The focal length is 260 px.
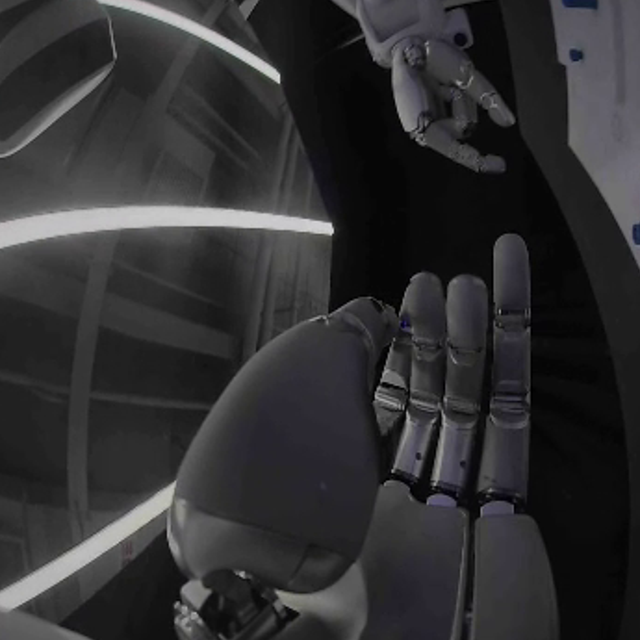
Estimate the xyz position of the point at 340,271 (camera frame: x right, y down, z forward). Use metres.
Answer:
(0.120, -0.230, 1.505)

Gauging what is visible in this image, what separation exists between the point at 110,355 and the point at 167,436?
0.737 metres

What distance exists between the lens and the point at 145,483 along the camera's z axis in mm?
1676

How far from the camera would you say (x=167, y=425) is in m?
1.902

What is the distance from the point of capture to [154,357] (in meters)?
1.827

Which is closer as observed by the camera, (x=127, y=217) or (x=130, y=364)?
(x=127, y=217)

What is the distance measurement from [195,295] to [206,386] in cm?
66.9

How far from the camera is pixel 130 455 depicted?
1617 millimetres

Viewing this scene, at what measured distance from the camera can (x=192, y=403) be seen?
2.061m

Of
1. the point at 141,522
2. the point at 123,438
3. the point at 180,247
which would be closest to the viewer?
the point at 141,522

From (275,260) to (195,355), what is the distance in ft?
3.424

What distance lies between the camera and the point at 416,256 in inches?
44.09

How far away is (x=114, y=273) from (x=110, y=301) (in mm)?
239

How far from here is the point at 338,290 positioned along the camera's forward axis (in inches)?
59.72

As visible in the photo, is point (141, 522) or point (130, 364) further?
point (130, 364)

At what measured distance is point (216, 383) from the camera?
2275mm

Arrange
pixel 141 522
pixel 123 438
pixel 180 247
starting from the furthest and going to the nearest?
pixel 180 247 → pixel 123 438 → pixel 141 522

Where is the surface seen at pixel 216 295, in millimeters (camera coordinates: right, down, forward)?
(-998, -189, 2345)

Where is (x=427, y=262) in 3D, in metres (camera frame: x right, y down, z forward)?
(0.499, -0.219, 1.115)

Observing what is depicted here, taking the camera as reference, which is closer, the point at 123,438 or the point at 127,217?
the point at 127,217

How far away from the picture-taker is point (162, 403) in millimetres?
1804

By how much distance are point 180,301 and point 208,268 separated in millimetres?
386

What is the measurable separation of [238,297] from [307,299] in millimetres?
980
